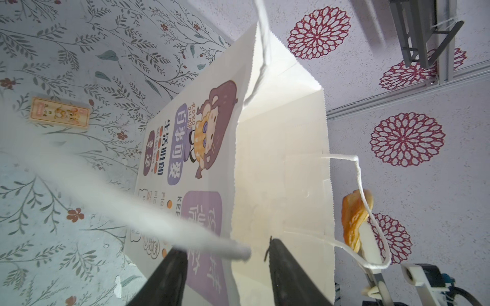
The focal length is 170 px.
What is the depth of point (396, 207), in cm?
66.6
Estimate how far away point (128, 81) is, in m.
0.32
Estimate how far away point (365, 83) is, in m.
0.69
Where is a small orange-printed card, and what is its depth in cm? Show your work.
Pixel: (48, 112)
Opposite edges: (58, 124), (62, 103)
Apparent size = sqrt((62 - 58)**2 + (124 - 103)**2) = 21 px
Physical size ~ 2.9 cm
Distance from the camera = focal length * physical size / apparent size = 170 * 2.9 / 21 = 23.5 cm
